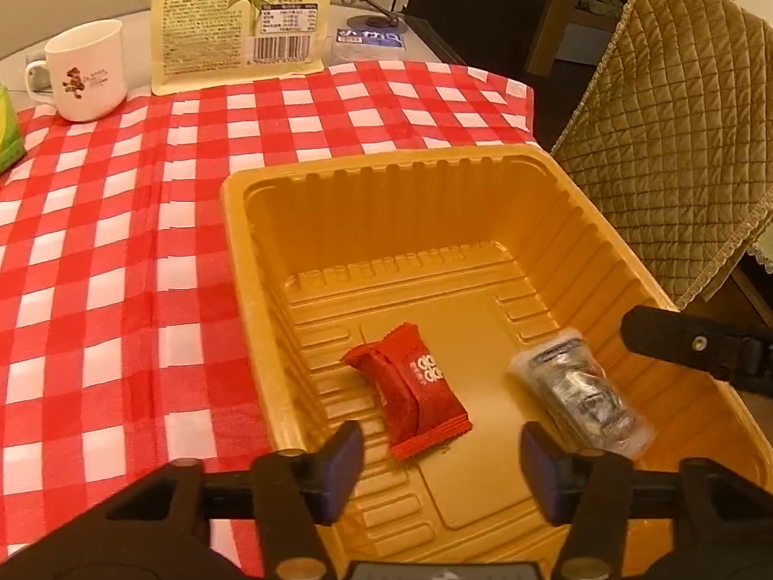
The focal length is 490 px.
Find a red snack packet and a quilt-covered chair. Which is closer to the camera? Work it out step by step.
Red snack packet: pixel (415, 390), depth ~ 23.3 cm
Quilt-covered chair: pixel (698, 129), depth ~ 66.2 cm
Comparison: 23.3 < 66.2
Closer to the camera: red snack packet
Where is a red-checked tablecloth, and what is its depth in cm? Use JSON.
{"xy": [67, 292], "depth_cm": 24.3}
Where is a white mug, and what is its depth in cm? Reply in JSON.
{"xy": [90, 71], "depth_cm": 31.5}
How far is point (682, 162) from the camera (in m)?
0.701
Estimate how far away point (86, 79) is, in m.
0.317
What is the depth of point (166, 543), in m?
0.059
